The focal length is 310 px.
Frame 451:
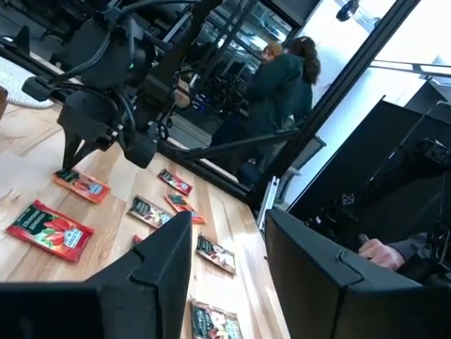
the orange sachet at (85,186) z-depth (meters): 0.42
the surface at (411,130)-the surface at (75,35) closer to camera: surface at (75,35)
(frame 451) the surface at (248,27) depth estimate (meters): 3.08
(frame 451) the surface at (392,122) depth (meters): 2.33
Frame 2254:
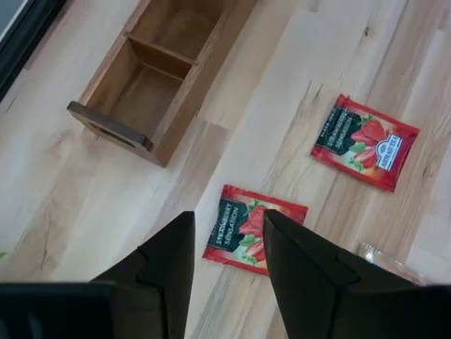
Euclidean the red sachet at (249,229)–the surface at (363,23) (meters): 0.23
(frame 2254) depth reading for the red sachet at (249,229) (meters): 0.26
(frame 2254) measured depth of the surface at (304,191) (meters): 0.27
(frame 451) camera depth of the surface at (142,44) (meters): 0.33
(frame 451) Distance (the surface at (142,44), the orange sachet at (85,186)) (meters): 0.22
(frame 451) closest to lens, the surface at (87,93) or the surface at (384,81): surface at (87,93)
